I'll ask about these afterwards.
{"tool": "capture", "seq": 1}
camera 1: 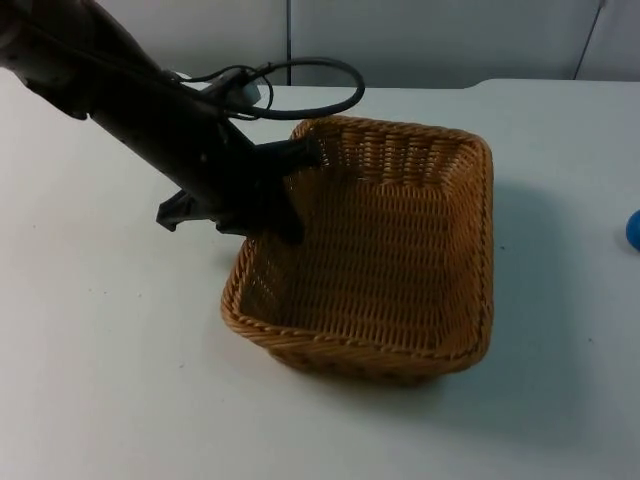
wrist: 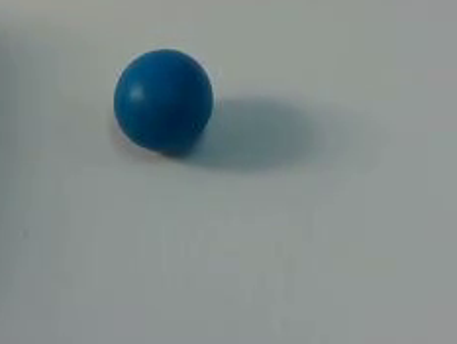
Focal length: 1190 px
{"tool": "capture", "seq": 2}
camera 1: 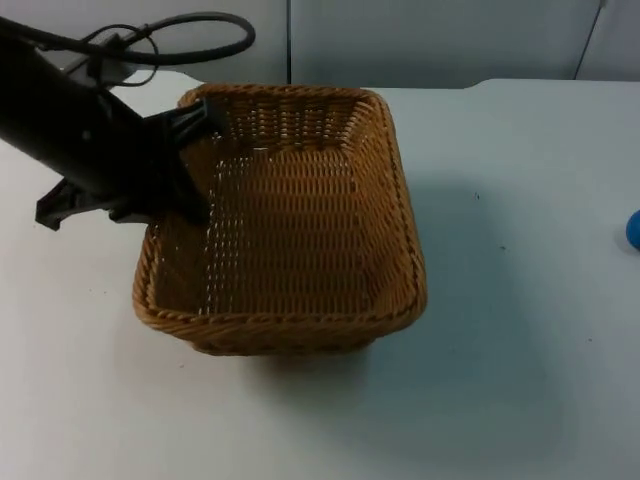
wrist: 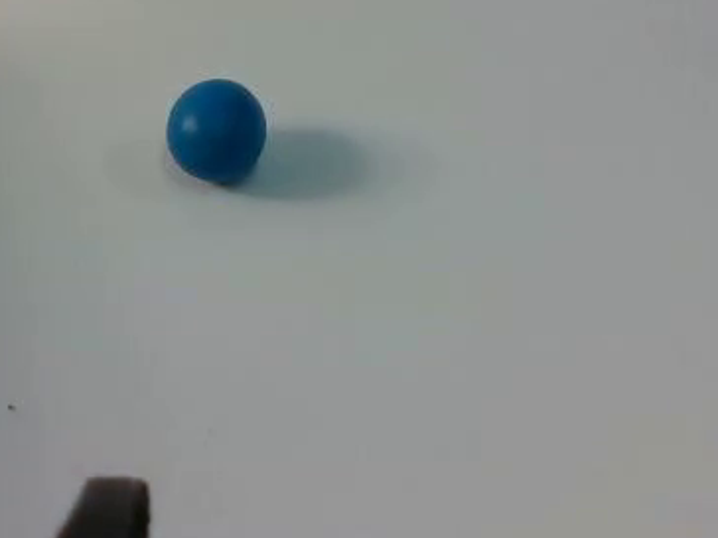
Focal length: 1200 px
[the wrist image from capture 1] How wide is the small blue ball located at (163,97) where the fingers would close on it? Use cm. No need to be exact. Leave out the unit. 4
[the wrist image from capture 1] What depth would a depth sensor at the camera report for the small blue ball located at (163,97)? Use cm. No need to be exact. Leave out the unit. 50
